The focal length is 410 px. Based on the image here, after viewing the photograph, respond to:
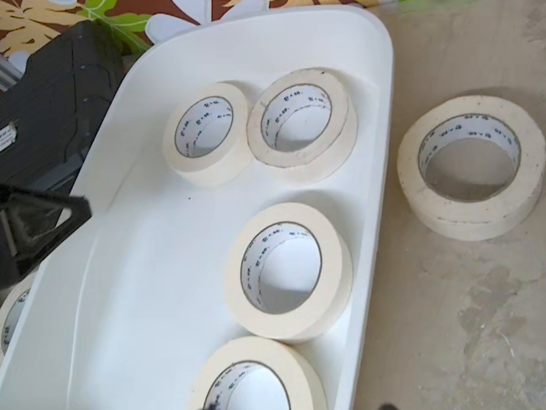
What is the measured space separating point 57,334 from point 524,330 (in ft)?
1.407

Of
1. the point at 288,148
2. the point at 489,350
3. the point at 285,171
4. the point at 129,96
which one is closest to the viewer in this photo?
the point at 489,350

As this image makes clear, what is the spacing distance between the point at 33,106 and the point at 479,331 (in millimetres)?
602

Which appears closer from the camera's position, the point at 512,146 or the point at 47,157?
the point at 512,146

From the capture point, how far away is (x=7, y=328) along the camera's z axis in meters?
0.499

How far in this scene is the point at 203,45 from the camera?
489 millimetres

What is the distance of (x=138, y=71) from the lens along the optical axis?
499mm

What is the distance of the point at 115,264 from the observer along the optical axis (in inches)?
19.11

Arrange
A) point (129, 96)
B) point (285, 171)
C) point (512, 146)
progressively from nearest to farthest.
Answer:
point (512, 146), point (285, 171), point (129, 96)

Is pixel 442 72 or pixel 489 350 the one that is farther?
pixel 442 72

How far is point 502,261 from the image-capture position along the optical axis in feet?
1.094

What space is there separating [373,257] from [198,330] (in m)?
0.218

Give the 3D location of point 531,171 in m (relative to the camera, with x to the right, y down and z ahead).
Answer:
(0.205, -0.025, 0.316)

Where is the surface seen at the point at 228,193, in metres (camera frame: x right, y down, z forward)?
(-0.050, -0.012, 0.477)

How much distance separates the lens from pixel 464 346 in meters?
0.322

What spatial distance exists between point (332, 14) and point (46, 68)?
445 mm

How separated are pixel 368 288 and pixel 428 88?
0.796 feet

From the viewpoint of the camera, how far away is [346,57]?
432 mm

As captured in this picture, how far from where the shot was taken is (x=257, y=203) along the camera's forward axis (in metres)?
0.455

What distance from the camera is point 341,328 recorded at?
1.192 ft

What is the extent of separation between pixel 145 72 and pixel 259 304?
0.970 ft

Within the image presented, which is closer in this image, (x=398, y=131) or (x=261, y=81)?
(x=398, y=131)

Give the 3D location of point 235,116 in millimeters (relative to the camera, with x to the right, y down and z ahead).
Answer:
(-41, -94, 469)
